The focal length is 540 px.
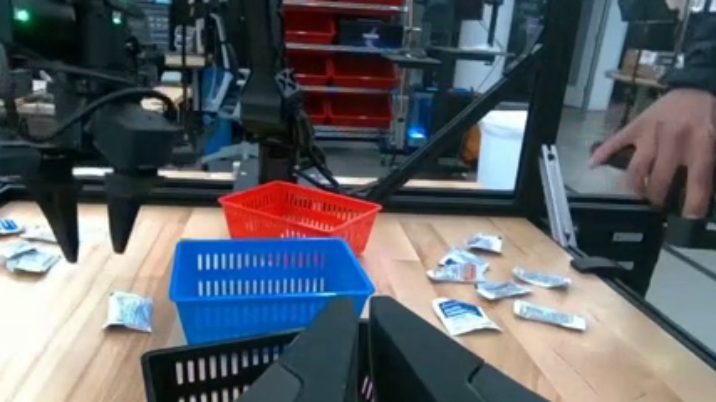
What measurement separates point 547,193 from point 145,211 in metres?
0.543

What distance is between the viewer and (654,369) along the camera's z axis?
451mm

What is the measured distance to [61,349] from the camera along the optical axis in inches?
16.00

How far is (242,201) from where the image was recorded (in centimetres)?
61.8

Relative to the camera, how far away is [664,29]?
3.139m

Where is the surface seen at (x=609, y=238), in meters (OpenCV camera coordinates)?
(0.334, 0.051, 0.747)

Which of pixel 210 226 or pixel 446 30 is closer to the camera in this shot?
pixel 210 226

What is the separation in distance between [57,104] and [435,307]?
36.3 cm

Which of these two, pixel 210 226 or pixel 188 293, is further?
pixel 210 226

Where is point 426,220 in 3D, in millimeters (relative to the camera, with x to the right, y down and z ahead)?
(95, 28, 771)

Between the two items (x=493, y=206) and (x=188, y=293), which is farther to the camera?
(x=493, y=206)

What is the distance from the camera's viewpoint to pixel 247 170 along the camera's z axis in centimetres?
71.7

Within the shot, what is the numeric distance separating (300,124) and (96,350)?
40.4 cm

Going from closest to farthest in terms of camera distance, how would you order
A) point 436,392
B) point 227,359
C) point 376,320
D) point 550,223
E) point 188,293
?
point 436,392
point 376,320
point 227,359
point 188,293
point 550,223

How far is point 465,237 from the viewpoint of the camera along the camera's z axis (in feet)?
2.357

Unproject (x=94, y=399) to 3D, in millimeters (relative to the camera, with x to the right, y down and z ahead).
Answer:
(-182, 138, 355)

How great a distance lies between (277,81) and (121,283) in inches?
11.60

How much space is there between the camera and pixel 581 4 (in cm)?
71.6

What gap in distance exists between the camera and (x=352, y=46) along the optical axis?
2.728 metres

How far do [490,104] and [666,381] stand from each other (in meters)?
0.430

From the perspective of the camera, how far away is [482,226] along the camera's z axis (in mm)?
761

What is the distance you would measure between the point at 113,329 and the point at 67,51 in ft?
0.738

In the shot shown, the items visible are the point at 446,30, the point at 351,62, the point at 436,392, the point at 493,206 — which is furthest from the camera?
the point at 446,30
